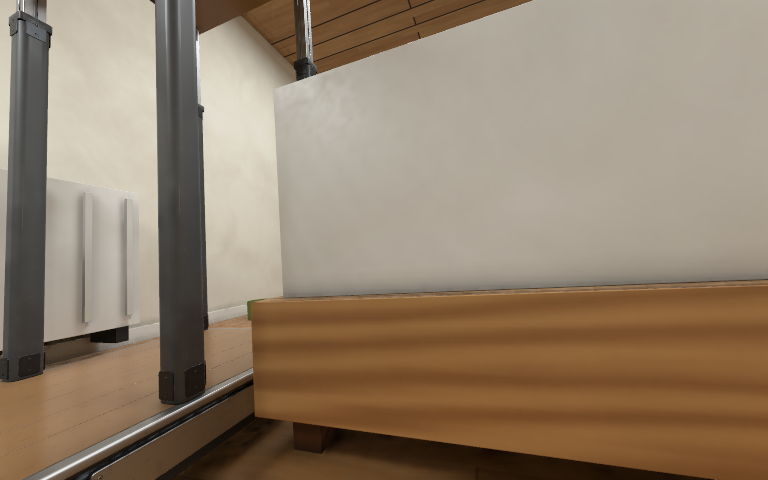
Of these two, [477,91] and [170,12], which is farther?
[170,12]

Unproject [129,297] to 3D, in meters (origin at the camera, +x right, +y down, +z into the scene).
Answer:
(-1.205, 0.272, 1.336)

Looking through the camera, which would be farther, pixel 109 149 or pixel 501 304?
pixel 109 149

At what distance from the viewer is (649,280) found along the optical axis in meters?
0.353

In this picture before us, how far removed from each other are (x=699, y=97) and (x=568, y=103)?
139 millimetres

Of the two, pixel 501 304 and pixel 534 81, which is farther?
pixel 534 81

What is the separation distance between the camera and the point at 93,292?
1231mm

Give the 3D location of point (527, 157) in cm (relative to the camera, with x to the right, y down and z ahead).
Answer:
(20.7, -11.9, 40.7)

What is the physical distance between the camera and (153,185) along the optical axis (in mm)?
1752

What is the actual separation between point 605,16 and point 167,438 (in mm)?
846

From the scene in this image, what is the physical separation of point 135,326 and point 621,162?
2.184 m

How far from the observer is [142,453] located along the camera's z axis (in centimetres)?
37.3

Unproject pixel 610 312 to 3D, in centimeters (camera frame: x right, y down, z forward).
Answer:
(26.6, 8.5, 33.2)

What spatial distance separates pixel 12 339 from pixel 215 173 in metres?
1.800

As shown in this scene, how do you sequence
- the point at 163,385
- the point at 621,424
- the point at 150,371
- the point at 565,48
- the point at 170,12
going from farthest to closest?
the point at 150,371 > the point at 170,12 > the point at 163,385 > the point at 565,48 > the point at 621,424

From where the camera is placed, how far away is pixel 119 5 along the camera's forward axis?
1.675 meters

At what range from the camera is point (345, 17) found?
2.705 meters

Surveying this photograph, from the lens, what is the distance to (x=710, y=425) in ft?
0.977

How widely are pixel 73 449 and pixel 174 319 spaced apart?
0.555 ft

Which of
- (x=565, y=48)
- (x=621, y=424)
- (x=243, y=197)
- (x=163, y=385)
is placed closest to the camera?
(x=621, y=424)

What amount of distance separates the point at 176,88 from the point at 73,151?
154.5 cm

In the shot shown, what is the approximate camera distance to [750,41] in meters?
0.332

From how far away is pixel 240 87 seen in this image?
2.505m
